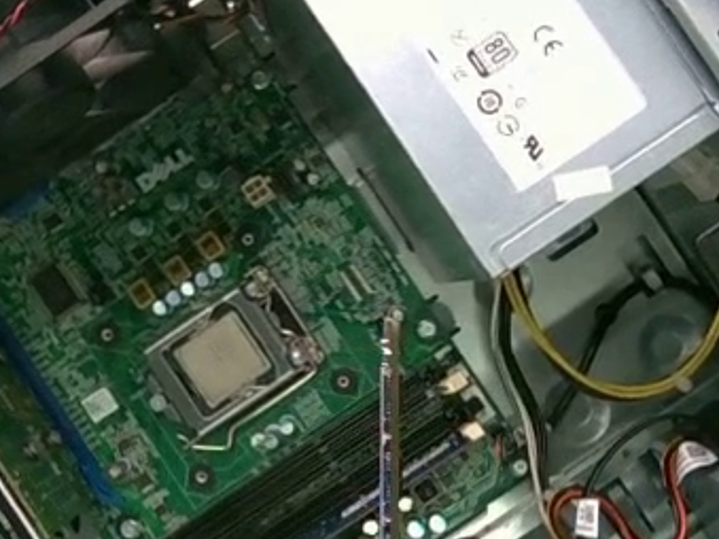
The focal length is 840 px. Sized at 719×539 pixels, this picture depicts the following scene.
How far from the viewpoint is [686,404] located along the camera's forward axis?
0.375 meters

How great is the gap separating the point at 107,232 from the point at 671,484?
9.92 inches

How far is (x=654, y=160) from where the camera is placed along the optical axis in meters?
0.230

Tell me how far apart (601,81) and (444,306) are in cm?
16.5

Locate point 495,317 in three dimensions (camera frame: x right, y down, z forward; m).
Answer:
(0.058, 0.020, 0.361)

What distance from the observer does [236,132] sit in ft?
1.213

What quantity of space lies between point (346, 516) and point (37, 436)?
13.0 cm

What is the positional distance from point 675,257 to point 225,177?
0.671ft

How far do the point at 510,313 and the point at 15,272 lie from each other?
8.51 inches

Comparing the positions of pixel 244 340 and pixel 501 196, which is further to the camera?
pixel 244 340

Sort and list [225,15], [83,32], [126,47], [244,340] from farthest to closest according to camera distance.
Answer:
[244,340], [225,15], [126,47], [83,32]

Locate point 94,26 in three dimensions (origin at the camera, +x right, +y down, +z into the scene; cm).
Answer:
(-7.2, -6.6, 22.8)

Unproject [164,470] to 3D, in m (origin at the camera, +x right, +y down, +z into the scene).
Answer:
(-0.085, 0.088, 0.365)

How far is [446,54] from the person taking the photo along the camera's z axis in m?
0.230

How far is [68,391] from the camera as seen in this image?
366 millimetres

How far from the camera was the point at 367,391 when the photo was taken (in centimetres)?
36.8

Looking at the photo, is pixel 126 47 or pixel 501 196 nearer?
pixel 501 196

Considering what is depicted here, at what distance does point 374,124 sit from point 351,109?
0.126 feet

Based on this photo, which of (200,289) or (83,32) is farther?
(200,289)

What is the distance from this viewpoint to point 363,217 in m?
0.372

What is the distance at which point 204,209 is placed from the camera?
1.209 ft

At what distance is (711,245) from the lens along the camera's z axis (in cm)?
23.4

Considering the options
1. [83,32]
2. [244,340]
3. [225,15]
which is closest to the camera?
[83,32]
